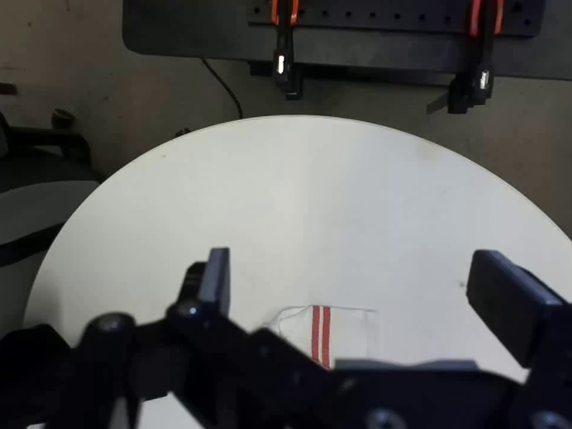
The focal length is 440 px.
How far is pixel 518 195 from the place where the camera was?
1.734 ft

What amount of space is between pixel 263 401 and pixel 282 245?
50.9 centimetres

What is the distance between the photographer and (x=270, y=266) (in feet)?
1.97

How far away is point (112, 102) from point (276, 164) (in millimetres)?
981

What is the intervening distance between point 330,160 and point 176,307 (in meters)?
0.47

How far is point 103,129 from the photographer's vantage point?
1.37 m

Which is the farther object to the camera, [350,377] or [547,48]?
[547,48]

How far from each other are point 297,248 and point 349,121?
17.7 cm

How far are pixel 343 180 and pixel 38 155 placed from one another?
713 mm

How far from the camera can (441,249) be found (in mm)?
556

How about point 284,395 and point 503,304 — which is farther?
point 503,304

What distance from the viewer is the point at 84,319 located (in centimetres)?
66.5

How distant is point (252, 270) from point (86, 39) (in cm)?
111.0

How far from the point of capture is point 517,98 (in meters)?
1.19

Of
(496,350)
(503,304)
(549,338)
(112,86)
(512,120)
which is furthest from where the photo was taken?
(112,86)

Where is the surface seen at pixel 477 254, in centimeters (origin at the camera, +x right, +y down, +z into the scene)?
(6.9, 1.5, 16.2)

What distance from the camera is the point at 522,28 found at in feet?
1.68

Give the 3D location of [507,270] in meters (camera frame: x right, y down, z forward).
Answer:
(0.072, 0.018, 0.146)

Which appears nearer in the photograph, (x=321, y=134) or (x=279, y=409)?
(x=279, y=409)

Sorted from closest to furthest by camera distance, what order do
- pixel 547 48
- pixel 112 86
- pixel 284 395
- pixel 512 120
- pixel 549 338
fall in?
pixel 284 395, pixel 549 338, pixel 547 48, pixel 512 120, pixel 112 86

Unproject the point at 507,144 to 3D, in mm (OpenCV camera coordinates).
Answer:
(594, -188, 1207)

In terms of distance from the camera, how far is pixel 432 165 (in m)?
0.54

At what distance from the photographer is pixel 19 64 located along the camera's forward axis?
4.511ft
